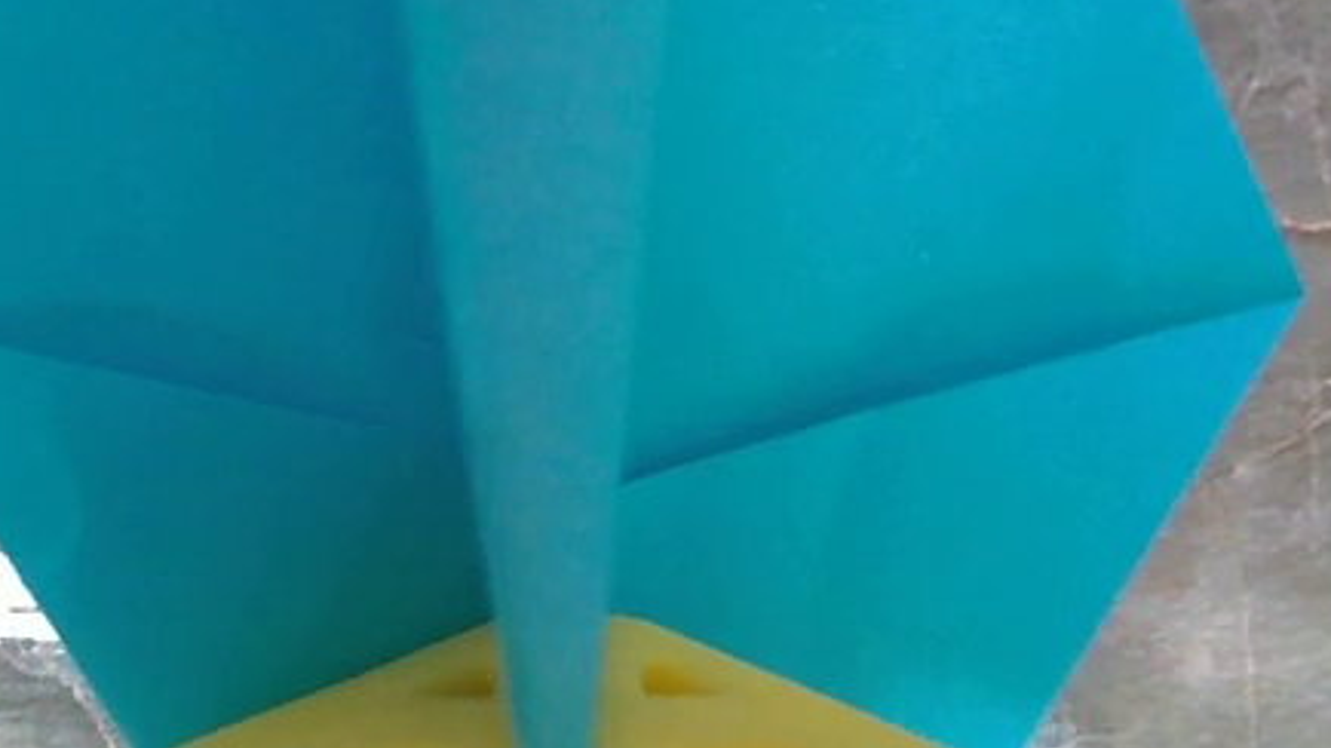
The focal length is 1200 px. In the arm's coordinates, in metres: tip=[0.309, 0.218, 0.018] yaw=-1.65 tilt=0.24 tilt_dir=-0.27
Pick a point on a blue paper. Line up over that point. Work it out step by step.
Blue paper: pixel (565, 124)
Going straight down, the gripper lands at: (576, 644)
Offset right in the image ~ 0.000 m
Offset up in the image ~ 0.043 m
Image right, in the arm's axes = (cos(yaw), sin(yaw)) = (cos(-1.65), sin(-1.65)) = (-0.079, -0.997)
Image up, in the arm's axes = (-sin(yaw), cos(yaw)) = (0.997, -0.079)
Move = offset right * image right + offset up * image up = 0.000 * (-0.079, -0.997) + 0.043 * (0.997, -0.079) = (0.043, -0.003) m
Target = tip + move = (0.309, 0.218) + (0.043, -0.003) = (0.352, 0.215) m
Distance to move = sqrt(0.043**2 + (-0.003)**2) = 0.043 m
Lined up before moving (within 0.02 m)? 0.043 >= 0.02, so no
